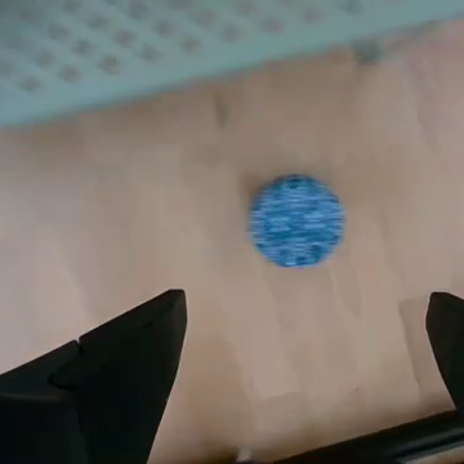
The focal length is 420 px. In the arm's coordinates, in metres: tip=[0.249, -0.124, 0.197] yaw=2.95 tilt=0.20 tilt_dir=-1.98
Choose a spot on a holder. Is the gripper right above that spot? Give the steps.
Holder: at (294, 221)
Spot straight below the gripper: (271, 226)
Gap right in the image ≈ 0.016 m
Gap up in the image ≈ 0.004 m
Image right, in the arm's axes = (cos(yaw), sin(yaw)) = (cos(2.95), sin(2.95)) = (-0.982, 0.190)
Image up, in the arm's axes = (-sin(yaw), cos(yaw)) = (-0.190, -0.982)
Move = gap right × image right + gap up × image up = 0.016 × (-0.982, 0.190) + 0.004 × (-0.190, -0.982) = (-0.016, -0.001) m
New position = tip + move = (0.249, -0.124) + (-0.016, -0.001) = (0.233, -0.125) m
Length of the move = √((-0.016)² + (-0.001)²) = 0.016 m
Lined up (within 0.02 m)? 0.016 < 0.02, so yes
